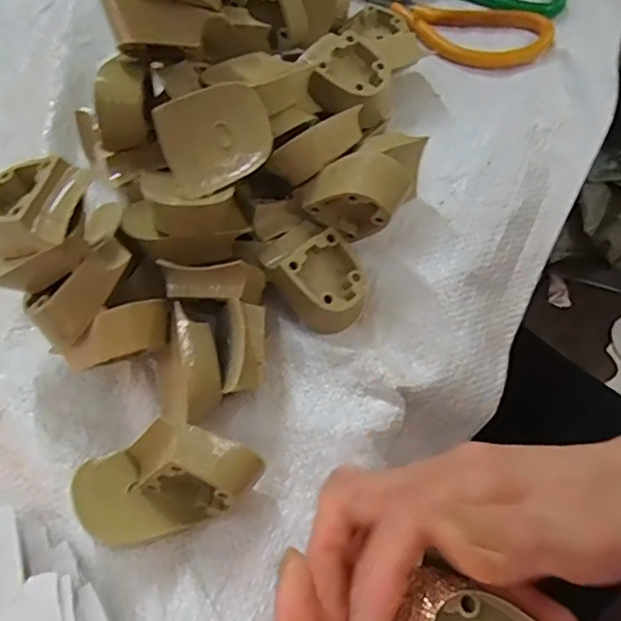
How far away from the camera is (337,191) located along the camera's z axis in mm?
279

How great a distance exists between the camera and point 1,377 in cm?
29.5

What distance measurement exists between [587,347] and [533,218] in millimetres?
781

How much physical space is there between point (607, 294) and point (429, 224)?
0.90 metres

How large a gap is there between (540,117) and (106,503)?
0.33 m

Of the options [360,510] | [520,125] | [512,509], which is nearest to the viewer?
[512,509]

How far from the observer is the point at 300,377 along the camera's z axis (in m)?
0.29

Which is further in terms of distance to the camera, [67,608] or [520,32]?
[520,32]

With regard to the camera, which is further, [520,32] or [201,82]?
[520,32]

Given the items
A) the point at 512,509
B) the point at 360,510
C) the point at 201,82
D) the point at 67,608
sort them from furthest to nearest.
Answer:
the point at 201,82, the point at 67,608, the point at 360,510, the point at 512,509

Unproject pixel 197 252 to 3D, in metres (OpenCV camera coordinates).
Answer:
(-0.054, -0.028, 0.276)

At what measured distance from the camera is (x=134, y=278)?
0.955 ft

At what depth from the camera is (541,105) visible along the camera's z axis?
371 millimetres

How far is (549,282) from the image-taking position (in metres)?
1.10

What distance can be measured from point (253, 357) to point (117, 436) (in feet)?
0.27

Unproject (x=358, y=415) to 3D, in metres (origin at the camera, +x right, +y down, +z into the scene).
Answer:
(0.023, 0.051, 0.281)

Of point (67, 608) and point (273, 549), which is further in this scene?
point (273, 549)

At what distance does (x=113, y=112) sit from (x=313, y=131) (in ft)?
0.32

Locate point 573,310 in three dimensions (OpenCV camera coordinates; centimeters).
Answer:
(48.7, 0.1, 107.7)

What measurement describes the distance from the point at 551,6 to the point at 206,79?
26.1 centimetres

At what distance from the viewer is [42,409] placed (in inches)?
11.20

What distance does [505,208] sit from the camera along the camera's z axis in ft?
1.12

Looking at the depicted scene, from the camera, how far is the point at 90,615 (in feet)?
0.77
